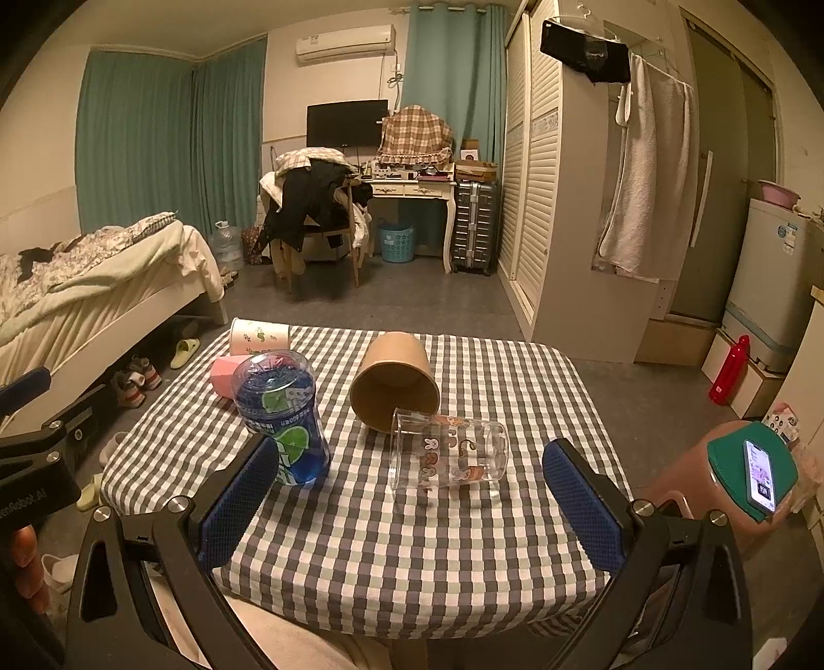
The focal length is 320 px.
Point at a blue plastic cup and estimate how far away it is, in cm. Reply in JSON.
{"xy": [281, 415], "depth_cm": 22.3}
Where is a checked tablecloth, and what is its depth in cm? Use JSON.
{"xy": [392, 557], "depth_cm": 20.7}
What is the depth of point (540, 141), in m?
1.377
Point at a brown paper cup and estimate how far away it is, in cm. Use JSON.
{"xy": [394, 382], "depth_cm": 34.6}
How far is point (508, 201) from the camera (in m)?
2.163
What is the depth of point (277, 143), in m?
2.404
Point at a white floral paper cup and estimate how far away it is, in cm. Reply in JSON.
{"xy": [260, 336], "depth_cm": 38.9}
